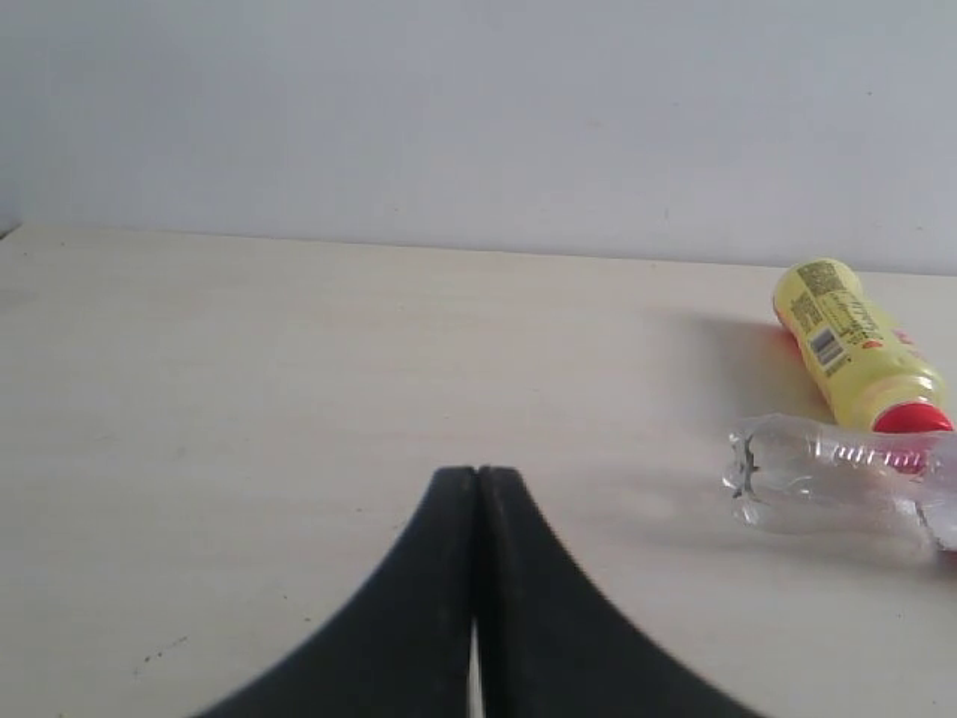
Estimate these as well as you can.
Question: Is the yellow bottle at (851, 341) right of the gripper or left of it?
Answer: Right.

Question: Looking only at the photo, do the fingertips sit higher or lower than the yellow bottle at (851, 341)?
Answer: In the photo, the fingertips appear lower than the yellow bottle at (851, 341).

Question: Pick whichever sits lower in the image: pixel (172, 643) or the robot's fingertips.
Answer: In the image, pixel (172, 643) appears lower than the robot's fingertips.

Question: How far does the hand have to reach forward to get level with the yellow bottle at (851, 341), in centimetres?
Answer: Estimated 35.1 cm.

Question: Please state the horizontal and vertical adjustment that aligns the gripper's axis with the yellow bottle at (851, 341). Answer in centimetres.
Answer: The gripper should go 24.4 cm to the right and 10.8 cm down.

